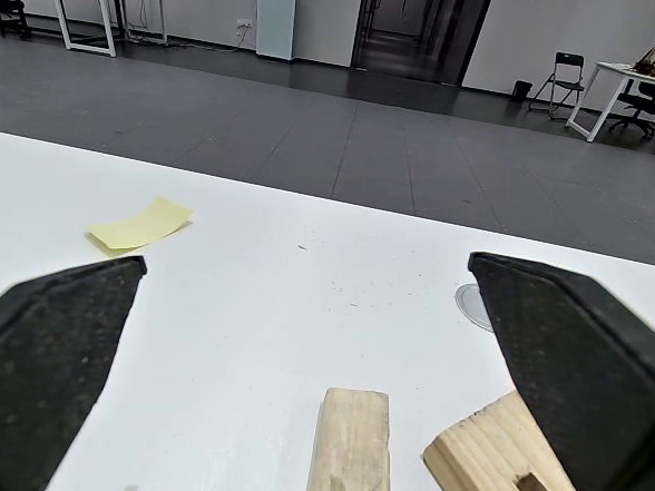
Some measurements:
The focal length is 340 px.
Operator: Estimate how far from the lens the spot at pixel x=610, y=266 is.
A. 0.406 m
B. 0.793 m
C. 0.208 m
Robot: A.
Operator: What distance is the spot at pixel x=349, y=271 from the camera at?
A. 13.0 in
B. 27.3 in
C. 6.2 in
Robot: A.
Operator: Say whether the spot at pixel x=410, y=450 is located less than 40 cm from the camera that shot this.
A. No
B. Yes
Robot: B.
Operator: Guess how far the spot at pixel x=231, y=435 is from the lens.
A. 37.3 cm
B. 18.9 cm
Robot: B.
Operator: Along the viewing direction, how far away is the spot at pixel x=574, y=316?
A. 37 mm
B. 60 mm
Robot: B.
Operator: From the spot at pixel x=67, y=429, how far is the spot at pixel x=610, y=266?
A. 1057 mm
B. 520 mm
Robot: B.
